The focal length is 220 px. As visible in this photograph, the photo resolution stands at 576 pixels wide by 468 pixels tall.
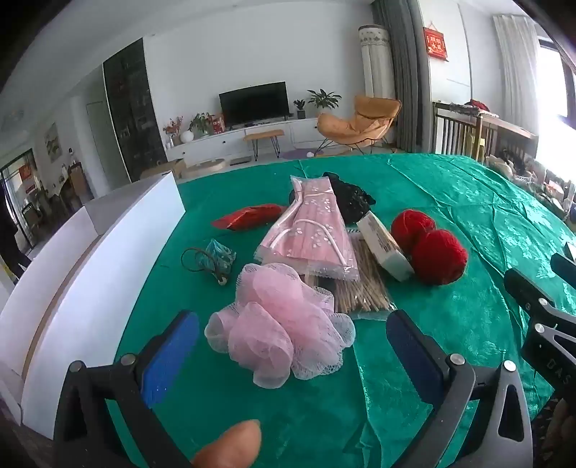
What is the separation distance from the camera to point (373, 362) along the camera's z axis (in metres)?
0.159

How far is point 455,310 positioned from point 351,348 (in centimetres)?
12.0

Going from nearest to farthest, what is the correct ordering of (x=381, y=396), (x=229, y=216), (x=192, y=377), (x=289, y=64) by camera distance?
(x=381, y=396) → (x=192, y=377) → (x=229, y=216) → (x=289, y=64)

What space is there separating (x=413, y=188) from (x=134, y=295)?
0.530 m

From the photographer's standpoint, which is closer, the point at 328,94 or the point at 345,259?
the point at 345,259

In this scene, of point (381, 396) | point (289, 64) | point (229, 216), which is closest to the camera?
point (381, 396)

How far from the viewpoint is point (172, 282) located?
0.880 ft

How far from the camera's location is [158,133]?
234.2 cm

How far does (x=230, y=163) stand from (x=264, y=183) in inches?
90.29

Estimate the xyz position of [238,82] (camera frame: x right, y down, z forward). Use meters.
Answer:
(-0.652, -2.046, 2.149)

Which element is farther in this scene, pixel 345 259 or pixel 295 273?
pixel 345 259

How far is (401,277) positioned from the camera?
216 mm

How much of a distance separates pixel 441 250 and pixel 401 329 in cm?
14.8

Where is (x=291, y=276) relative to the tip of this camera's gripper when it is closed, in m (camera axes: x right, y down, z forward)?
(0.000, -0.013, 0.034)

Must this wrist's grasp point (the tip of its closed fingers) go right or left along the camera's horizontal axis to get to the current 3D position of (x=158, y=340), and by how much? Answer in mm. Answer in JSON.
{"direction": "left", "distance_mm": 54}

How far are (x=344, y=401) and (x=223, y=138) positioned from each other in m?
2.896

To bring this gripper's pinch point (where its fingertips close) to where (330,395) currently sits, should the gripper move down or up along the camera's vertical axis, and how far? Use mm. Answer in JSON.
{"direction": "down", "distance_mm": 82}

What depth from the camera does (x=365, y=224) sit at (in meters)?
0.245

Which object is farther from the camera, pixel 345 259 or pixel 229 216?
pixel 229 216

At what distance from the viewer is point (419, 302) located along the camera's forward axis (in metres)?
0.196

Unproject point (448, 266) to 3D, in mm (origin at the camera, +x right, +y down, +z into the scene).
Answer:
(159, 20, 184)

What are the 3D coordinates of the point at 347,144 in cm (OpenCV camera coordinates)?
(48.6, -86.7, 170.8)

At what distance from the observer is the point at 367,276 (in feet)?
0.719

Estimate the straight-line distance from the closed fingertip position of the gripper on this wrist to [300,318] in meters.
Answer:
0.015

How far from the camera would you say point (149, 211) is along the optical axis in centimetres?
30.7

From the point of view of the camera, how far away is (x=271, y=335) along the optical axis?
0.127 m

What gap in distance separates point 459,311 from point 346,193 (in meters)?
0.227
